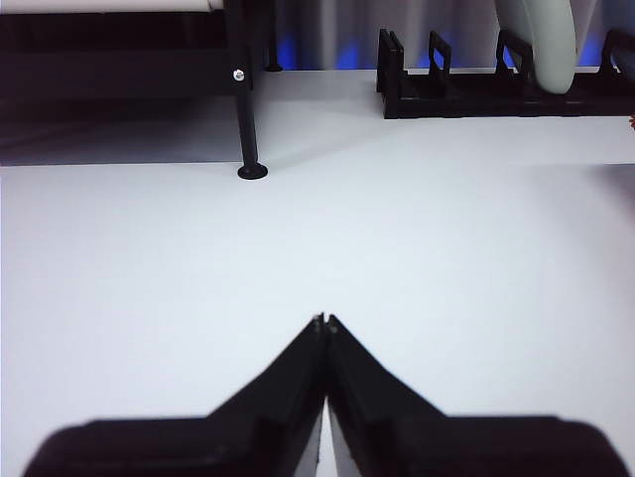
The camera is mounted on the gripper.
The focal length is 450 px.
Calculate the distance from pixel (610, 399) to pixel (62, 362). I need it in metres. around 0.295 metres
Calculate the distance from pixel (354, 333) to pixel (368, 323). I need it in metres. around 0.012 metres
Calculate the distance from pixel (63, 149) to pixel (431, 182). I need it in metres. around 0.392 metres
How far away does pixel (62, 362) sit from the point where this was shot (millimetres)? around 256 millimetres
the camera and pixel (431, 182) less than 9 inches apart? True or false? false
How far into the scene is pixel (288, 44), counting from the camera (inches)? around 28.7 inches
